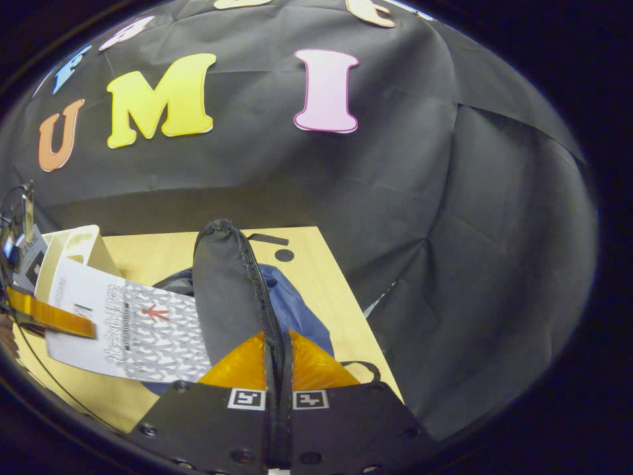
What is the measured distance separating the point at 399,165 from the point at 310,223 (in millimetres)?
379

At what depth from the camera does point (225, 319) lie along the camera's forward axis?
0.487 ft

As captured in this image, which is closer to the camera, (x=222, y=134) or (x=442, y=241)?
(x=222, y=134)

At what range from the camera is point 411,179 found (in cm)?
65.3

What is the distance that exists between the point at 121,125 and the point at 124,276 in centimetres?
52.3

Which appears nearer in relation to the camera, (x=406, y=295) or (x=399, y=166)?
(x=399, y=166)

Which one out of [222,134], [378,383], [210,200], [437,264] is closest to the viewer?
[378,383]

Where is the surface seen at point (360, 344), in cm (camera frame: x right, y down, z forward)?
(10.6, 25.5, 41.4)

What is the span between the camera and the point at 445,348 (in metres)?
0.652

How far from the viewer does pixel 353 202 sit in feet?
2.286

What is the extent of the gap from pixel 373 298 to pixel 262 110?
981 mm

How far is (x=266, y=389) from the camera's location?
67 mm

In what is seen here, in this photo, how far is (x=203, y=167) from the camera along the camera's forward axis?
1.699 feet

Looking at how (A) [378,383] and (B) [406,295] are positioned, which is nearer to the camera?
(A) [378,383]

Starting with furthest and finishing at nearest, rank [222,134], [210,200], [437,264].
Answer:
[437,264] → [210,200] → [222,134]

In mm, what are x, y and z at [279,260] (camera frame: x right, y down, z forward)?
(-105, 72, 610)

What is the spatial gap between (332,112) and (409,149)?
0.269m

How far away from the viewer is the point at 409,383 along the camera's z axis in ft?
2.524

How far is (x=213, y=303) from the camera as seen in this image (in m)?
0.162

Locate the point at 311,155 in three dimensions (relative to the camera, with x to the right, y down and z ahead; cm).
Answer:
(-0.5, -26.1, 57.2)

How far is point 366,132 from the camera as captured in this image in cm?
54.9

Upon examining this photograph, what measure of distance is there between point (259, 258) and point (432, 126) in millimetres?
744

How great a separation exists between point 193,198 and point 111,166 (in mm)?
324
